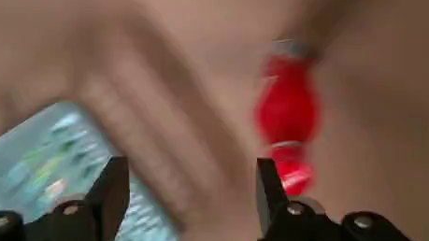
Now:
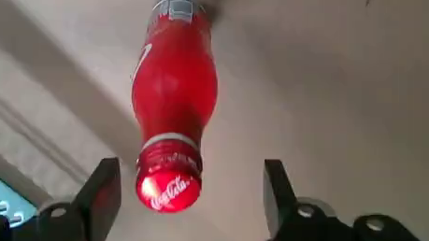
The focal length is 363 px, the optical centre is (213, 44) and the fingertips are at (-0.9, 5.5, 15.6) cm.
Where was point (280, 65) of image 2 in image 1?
[374, 108]
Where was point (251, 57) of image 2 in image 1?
[349, 97]
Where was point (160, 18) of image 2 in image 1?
[277, 57]
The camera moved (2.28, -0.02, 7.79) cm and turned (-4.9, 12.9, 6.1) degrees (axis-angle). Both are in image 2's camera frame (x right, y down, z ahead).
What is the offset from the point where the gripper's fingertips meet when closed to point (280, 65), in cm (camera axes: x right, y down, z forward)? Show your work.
Same point in image 1: (374, 108)
Lens distortion: small
Corrected for the turn = (374, 108) rotated by (4.9, -12.9, -6.1) degrees = (286, 61)
Shift in x = 286 - 280 = 6 px, too small to triangulate
Estimated depth ≈ 34.1 cm
Right of the camera = (x - centre x) · depth / focal length = (280 - 213) · 34.1 / 363 = 6.3 cm
Down from the camera = (y - centre y) · depth / focal length = (65 - 44) · 34.1 / 363 = 2.0 cm
From the fingertips = (right, down, depth) - fingertips = (6.3, 2.0, 34.1) - (-0.9, 5.5, 15.6) = (7.2, -3.5, 18.5) cm
Would closing now pinch that exact spot? no
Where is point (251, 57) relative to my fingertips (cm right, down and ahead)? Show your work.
Same point in image 1: (349, 97)
Lens distortion: small
Corrected for the turn = (349, 97) rotated by (4.9, -12.9, -6.1) degrees = (264, 54)
Shift in x = 264 - 251 = 13 px
Pixels from centre = 264 - 213 = 51 px
Depth = (focal length · move right - pixels from centre · move ahead) / shift = (363 · 2.28 - 51 · 7.79) / 13 = (827.64 - 397.29) / 13 = 430.35 / 13 = 33.1 cm
Right of the camera = (x - centre x) · depth / focal length = (251 - 213) · 33.1 / 363 = 3.5 cm
Down from the camera = (y - centre y) · depth / focal length = (57 - 44) · 33.1 / 363 = 1.2 cm
From the fingertips = (right, down, depth) - fingertips = (3.5, 1.2, 33.1) - (-0.9, 5.5, 15.6) = (4.4, -4.3, 17.5) cm
Would closing now pinch that exact spot? no
